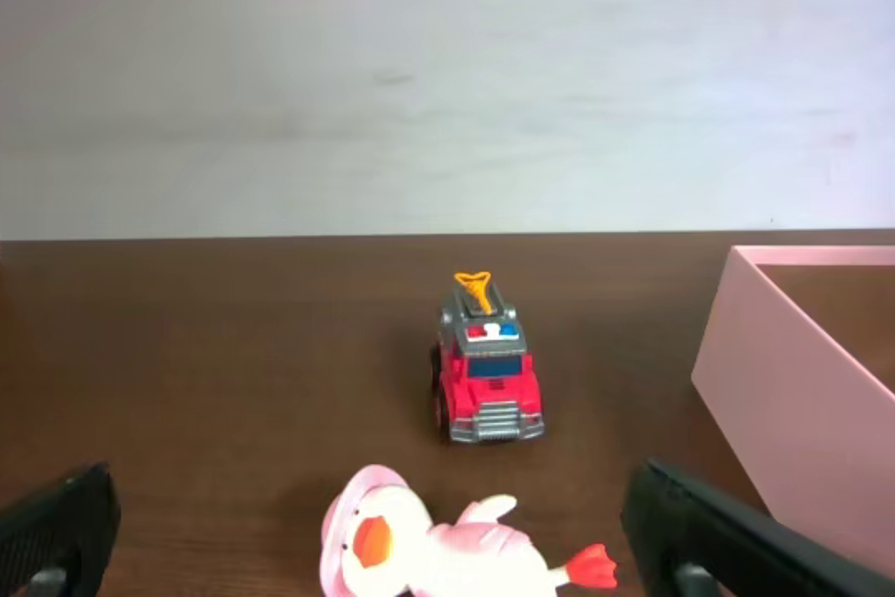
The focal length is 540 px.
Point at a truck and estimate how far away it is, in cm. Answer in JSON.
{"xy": [484, 383], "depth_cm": 32.6}
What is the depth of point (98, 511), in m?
0.090
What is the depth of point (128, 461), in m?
0.341
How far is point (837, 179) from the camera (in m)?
0.555
